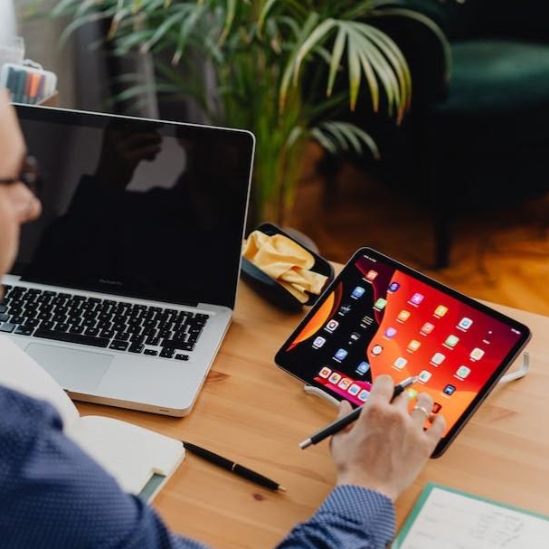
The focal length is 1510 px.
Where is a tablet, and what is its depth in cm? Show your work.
Position in the image: (402, 340)
Endpoints: (300, 324), (515, 358)
Span in pixels = sqrt((515 - 300)^2 + (358 - 324)^2) = 218 px
Physical span: about 24.3 cm
Depth = focal length * physical span / span in pixels = 1510 * 24.3 / 218 = 168.3 cm
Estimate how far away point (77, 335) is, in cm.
180.4
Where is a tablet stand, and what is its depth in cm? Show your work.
Position in the image: (500, 381)
Endpoints: (303, 391), (529, 368)
Span in pixels = sqrt((529 - 303)^2 + (391 - 368)^2) = 227 px
Physical span: about 26.0 cm
Depth = focal length * physical span / span in pixels = 1510 * 26.0 / 227 = 173.0 cm
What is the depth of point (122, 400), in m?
1.70
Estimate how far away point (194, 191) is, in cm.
178.2
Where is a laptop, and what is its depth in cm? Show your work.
Position in the image: (124, 255)
Endpoints: (85, 401), (160, 122)
Span in pixels = sqrt((160 - 85)^2 + (401 - 122)^2) = 289 px
Physical span: about 34.6 cm
Depth = focal length * physical span / span in pixels = 1510 * 34.6 / 289 = 180.8 cm
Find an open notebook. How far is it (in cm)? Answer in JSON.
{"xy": [90, 433], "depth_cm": 164.9}
